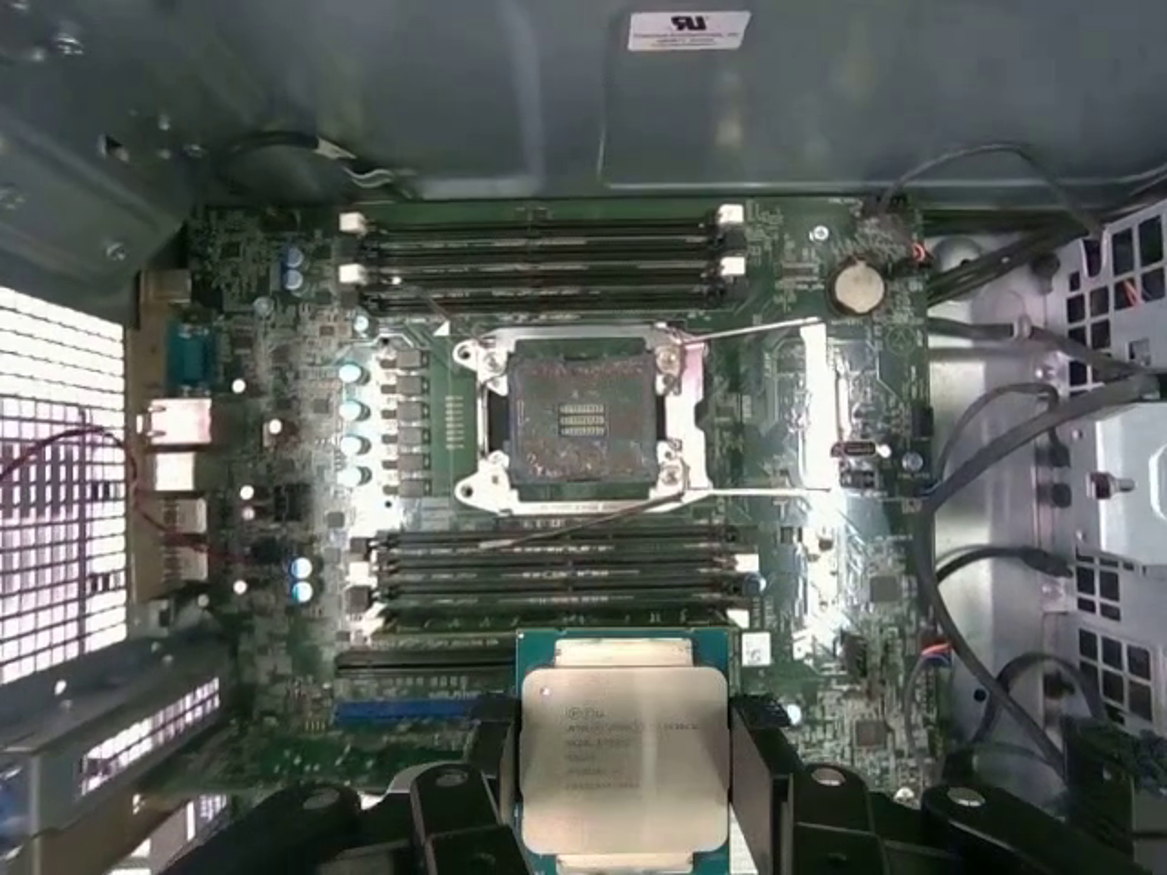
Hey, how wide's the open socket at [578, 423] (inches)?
3.4 inches wide.
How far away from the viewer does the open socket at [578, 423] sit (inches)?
It's about 11.5 inches away.
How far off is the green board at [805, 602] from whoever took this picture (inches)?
I'd estimate 11.6 inches.
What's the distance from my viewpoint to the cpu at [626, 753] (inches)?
Approximately 5.7 inches.
